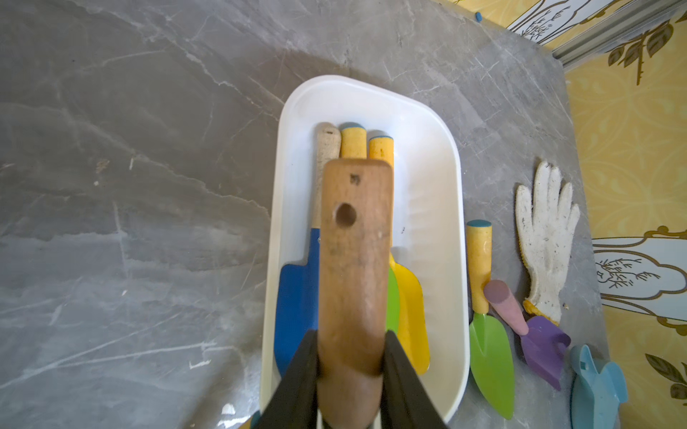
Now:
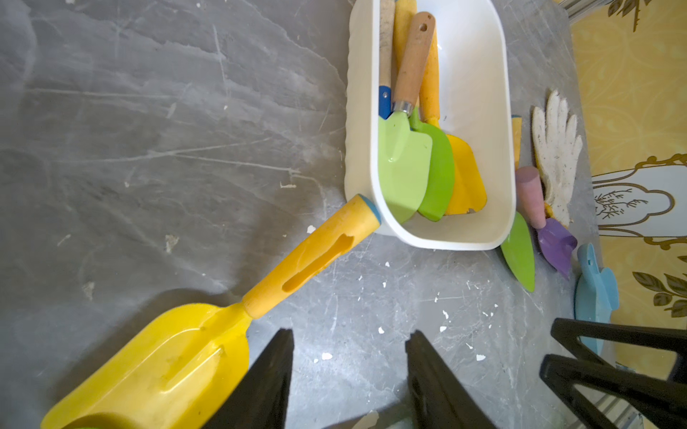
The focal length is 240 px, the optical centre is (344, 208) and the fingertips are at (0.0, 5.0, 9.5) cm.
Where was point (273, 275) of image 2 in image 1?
out of view
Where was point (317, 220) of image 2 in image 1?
[235, 395]
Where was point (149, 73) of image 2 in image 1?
[29, 279]
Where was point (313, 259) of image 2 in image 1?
out of view
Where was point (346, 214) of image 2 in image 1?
out of view
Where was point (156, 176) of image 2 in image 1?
[32, 398]
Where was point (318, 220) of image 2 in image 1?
[237, 395]
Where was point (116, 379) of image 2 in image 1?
out of view
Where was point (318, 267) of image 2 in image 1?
out of view
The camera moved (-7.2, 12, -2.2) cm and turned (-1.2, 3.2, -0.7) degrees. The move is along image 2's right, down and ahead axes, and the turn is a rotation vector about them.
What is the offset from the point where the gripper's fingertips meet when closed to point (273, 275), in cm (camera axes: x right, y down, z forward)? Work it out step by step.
In image 1: out of view, so can't triangulate
Estimated depth ~ 15.4 cm
Right of the camera ~ -4.5 cm
Down from the camera ~ 4.1 cm
From the fingertips = (right, down, depth) - fingertips = (-4.5, 4.1, 15.4) - (0.0, 5.0, 9.5) = (-4.5, -0.9, 5.9) cm
Between the fingers? no
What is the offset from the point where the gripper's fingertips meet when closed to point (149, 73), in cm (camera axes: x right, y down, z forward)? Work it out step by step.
In image 1: (29, 279)
Lens distortion: small
Without the rotation = (29, 279) rotated by (1.2, -3.2, 0.7) degrees = (-9, 275)
Disparity in y = 275 - 73 = 202 px
Pixels from centre = 275 - 208 = 67 px
Depth = (focal length * move down - pixels from centre * move ahead) / disparity = (240 * 12 - 67 * (-2.2)) / 202 = (2880 - (-147.4)) / 202 = 3027.4 / 202 = 15.0 cm
Right of the camera ~ -12.3 cm
Down from the camera ~ -7.9 cm
From the fingertips = (right, down, depth) - fingertips = (-12.3, -7.9, 15.0) - (0.0, 5.0, 9.5) = (-12.3, -12.9, 5.5) cm
Between the fingers? no
